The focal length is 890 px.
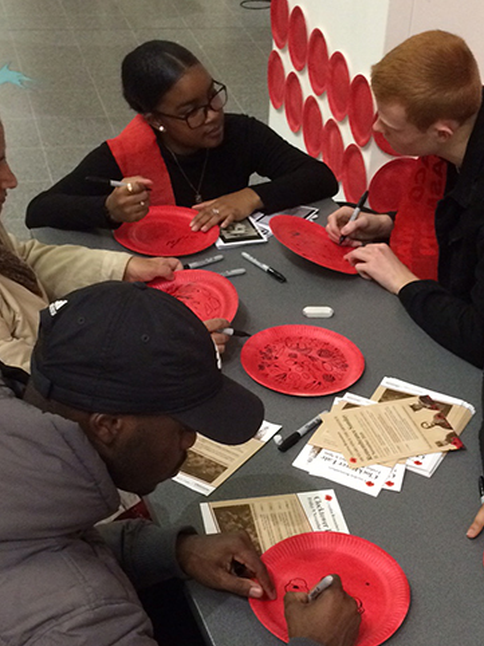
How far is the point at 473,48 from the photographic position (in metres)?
3.08

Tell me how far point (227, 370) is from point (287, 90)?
2.60 metres

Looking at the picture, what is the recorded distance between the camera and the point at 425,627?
131 cm

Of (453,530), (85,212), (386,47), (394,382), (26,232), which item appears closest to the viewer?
(453,530)

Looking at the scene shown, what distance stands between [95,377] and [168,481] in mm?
504

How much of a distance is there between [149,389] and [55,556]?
0.24 meters

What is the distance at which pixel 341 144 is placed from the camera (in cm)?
363

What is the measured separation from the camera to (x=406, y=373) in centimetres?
189

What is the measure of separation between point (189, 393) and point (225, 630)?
39 centimetres

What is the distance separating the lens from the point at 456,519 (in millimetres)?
1512

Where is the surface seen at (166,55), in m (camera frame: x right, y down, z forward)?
(-0.20, -0.72, 2.47)

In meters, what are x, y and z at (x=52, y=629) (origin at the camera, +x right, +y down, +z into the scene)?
(-0.22, 0.35, 1.02)

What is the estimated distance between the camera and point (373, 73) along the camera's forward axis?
7.40ft

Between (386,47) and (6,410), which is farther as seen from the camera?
(386,47)

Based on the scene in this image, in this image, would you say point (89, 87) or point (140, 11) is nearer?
point (89, 87)

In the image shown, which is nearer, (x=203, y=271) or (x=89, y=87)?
(x=203, y=271)

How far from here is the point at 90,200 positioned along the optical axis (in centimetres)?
234

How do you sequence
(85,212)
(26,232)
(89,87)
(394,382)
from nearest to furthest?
(394,382), (85,212), (26,232), (89,87)

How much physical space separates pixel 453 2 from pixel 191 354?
2.25 m

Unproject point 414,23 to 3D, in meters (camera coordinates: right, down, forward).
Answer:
(0.59, -1.01, 3.01)

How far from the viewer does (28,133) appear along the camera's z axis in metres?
4.77

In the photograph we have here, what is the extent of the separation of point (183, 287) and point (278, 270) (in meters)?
0.26

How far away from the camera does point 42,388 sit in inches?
46.0
